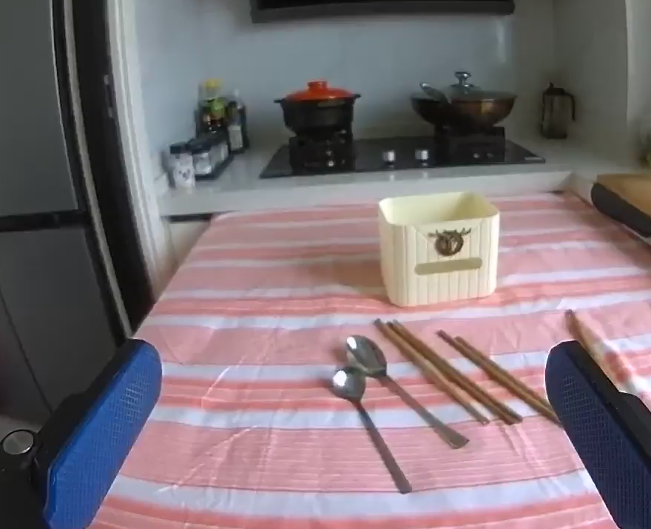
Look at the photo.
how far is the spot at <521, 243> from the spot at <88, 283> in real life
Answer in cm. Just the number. 104.9
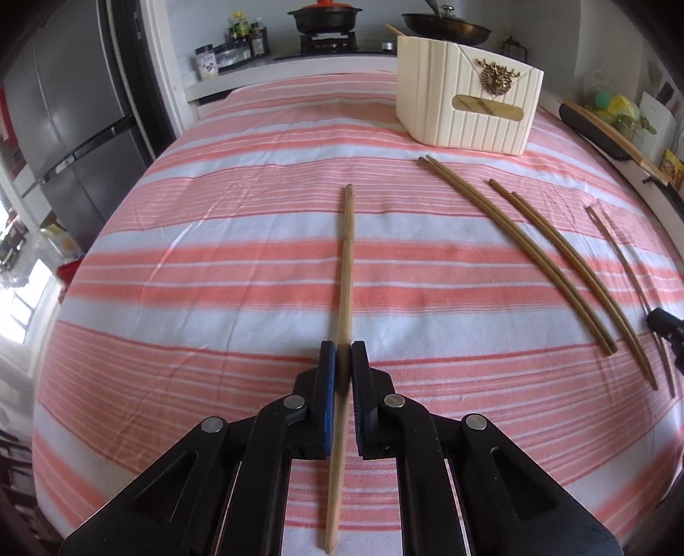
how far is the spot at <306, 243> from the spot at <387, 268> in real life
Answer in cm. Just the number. 5.5
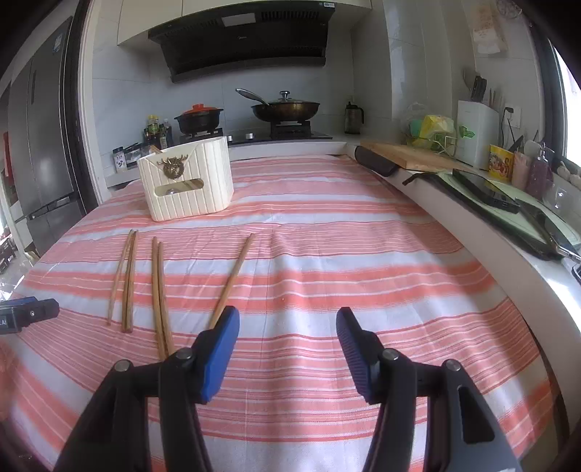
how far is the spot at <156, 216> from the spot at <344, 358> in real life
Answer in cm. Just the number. 38.8
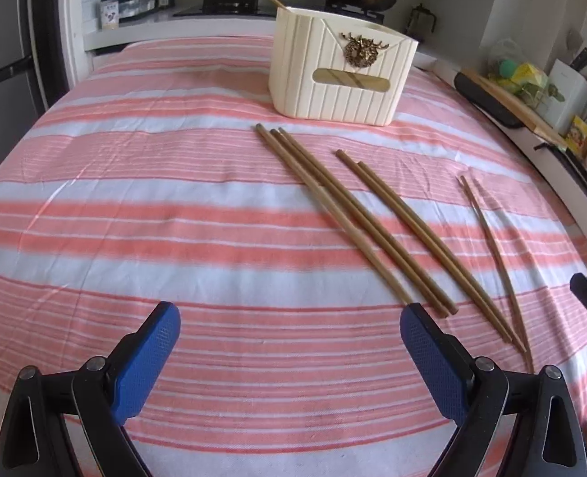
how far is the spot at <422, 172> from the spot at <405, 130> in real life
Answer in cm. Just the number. 9.5
